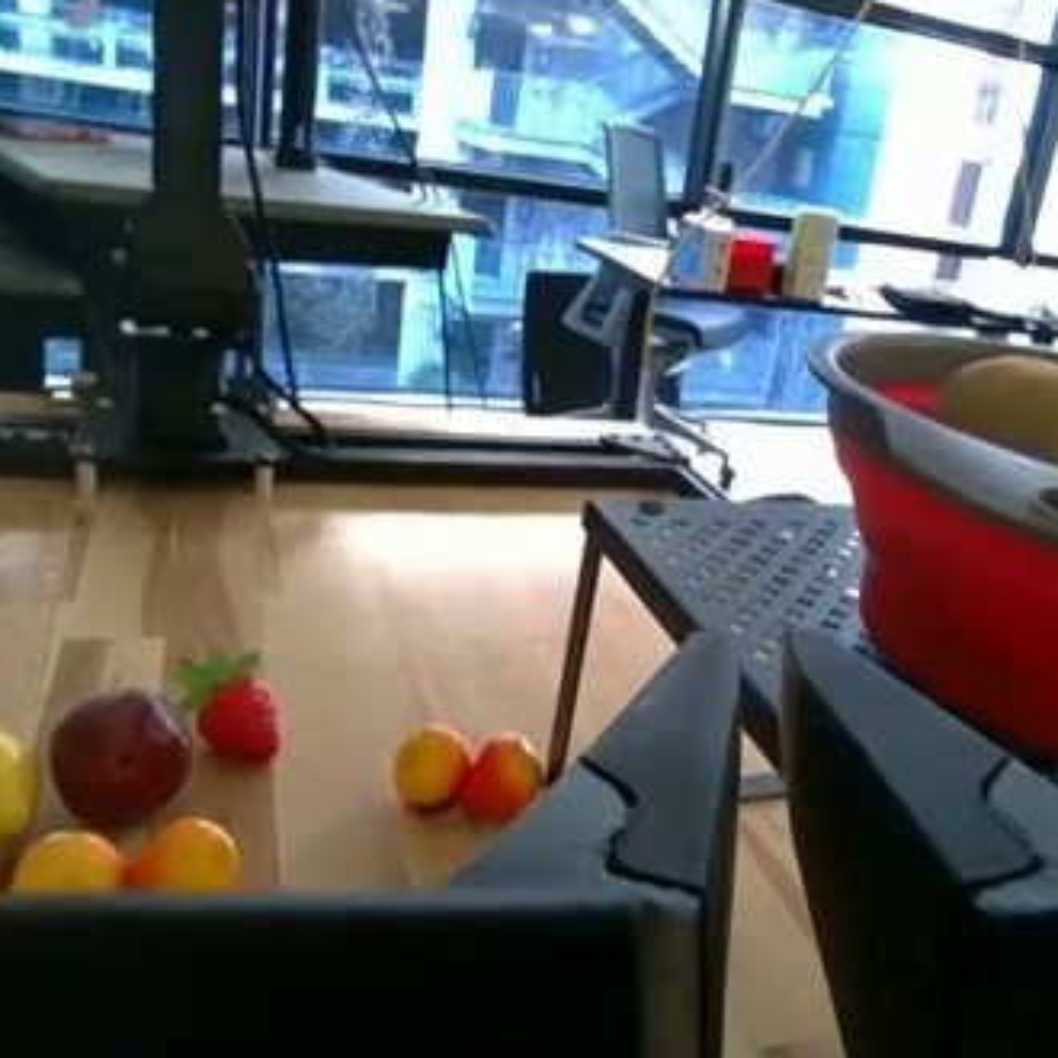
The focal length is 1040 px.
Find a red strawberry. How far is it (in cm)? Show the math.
Pixel: (229, 697)
Edge pixels: (223, 654), (236, 759)
Apparent span = sqrt((236 - 223)^2 + (759 - 654)^2) = 106 px
True span ≈ 4.5 cm
Depth = focal length * true span / apparent span = 1040 * 4.5 / 106 = 44.2 cm
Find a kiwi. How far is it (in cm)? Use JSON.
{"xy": [1021, 402], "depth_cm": 30.0}
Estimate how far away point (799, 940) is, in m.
0.376
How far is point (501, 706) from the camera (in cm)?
49.4
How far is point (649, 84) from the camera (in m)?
3.455
